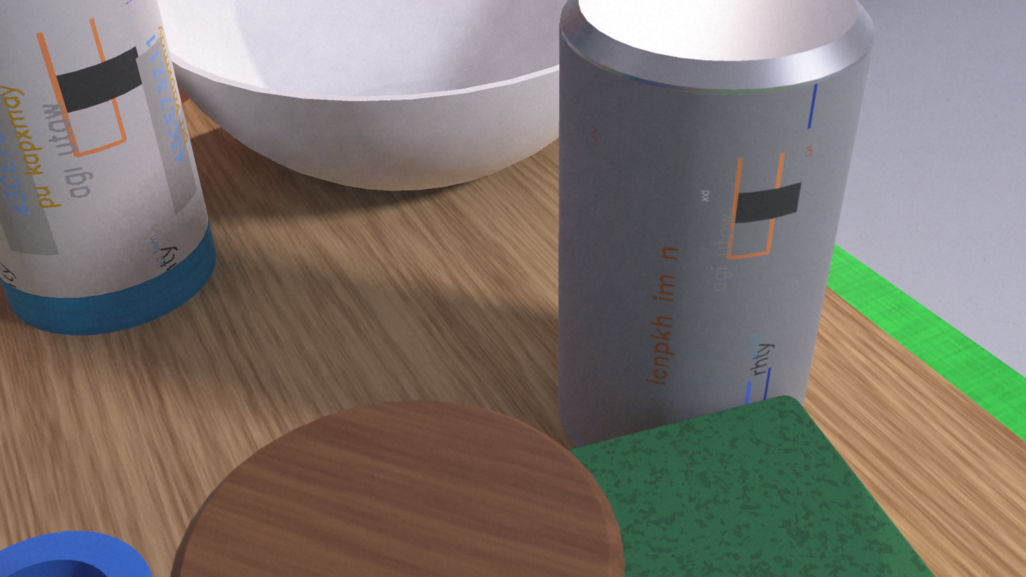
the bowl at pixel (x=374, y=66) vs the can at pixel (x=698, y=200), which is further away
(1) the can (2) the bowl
2
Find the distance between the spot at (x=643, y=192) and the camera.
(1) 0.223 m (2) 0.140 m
1
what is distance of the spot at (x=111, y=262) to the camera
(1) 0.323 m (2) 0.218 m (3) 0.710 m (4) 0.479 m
1
